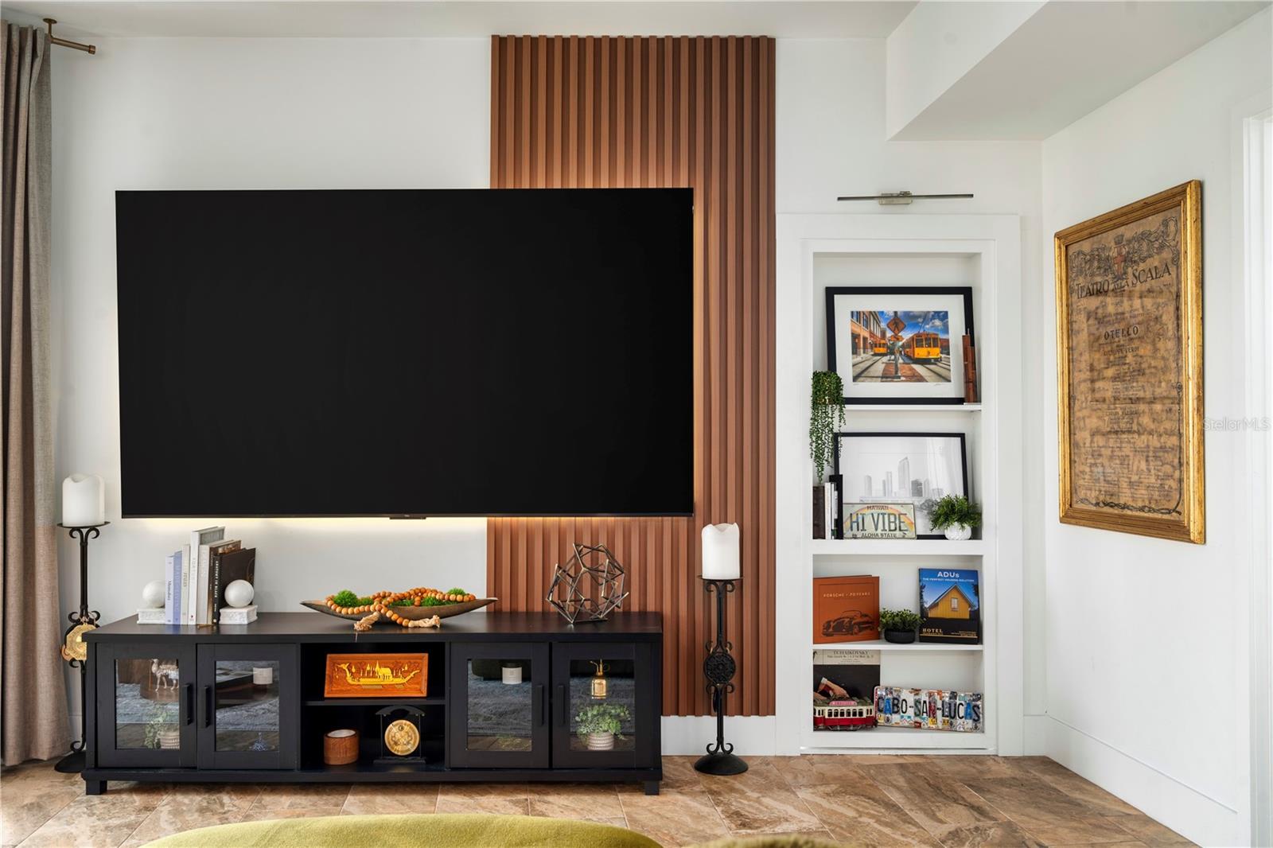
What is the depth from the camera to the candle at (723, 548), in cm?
383.4
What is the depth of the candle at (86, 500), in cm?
384.1
